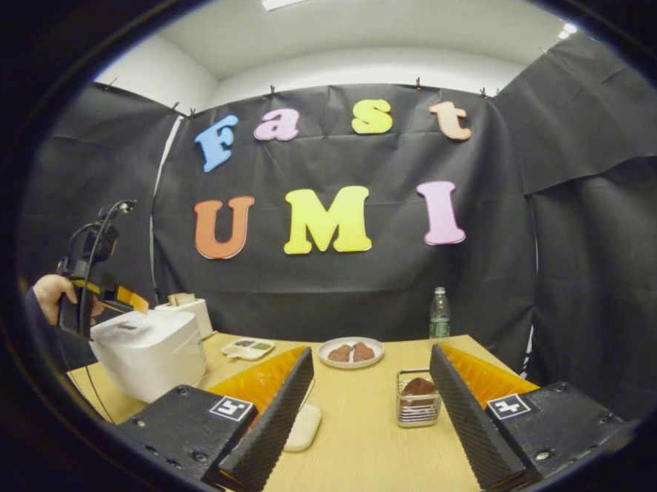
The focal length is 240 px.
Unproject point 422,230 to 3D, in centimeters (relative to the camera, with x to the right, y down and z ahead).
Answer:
(37.0, -7.1, 88.6)

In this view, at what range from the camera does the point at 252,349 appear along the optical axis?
2.285 feet

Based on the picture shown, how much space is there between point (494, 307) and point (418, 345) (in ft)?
1.35

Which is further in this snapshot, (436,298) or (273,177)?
(273,177)

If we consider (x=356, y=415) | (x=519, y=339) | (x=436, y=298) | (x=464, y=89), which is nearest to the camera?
(x=356, y=415)

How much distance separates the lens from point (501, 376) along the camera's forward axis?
7.7 cm

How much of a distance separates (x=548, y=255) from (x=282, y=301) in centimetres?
114.8

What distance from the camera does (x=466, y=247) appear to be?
33.13 inches

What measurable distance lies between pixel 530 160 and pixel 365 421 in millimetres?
1249

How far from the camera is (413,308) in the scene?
861 mm

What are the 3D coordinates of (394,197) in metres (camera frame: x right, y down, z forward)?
(0.266, -0.230, 0.935)

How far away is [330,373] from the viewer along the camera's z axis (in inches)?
21.91

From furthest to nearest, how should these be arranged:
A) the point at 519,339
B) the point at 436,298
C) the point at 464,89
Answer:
the point at 464,89 > the point at 519,339 > the point at 436,298

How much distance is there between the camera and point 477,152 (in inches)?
33.38

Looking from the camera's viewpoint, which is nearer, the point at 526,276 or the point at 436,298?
the point at 436,298

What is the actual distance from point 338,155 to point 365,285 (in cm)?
65.7

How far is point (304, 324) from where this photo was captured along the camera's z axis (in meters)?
0.92

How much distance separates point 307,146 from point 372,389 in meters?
1.08

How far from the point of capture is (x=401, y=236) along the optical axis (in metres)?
0.90

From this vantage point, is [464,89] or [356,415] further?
[464,89]

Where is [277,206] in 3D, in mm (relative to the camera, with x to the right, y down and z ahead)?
(-223, -192, 996)

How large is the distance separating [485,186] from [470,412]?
107.9 centimetres

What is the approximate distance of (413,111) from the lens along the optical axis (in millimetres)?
965
